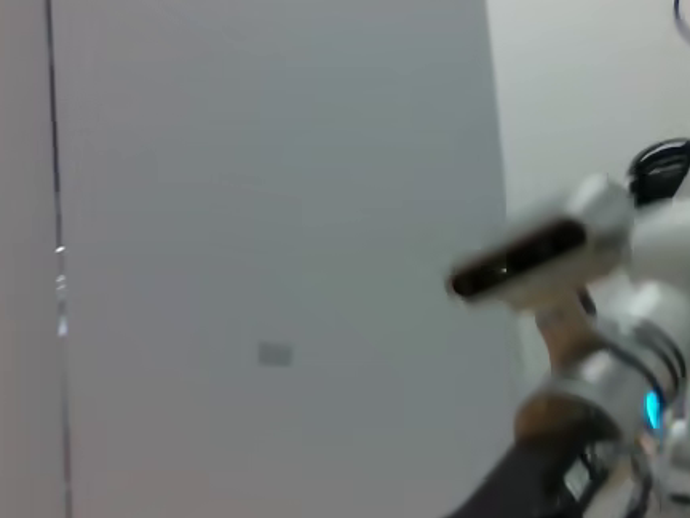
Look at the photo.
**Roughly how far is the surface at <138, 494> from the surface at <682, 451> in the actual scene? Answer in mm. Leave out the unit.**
1218

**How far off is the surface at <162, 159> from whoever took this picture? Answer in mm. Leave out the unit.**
855

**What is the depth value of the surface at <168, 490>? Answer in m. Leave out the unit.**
0.827

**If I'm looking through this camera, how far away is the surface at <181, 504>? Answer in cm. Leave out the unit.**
82.4

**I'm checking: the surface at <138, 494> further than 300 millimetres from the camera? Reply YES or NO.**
YES

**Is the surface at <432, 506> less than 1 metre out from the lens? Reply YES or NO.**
YES

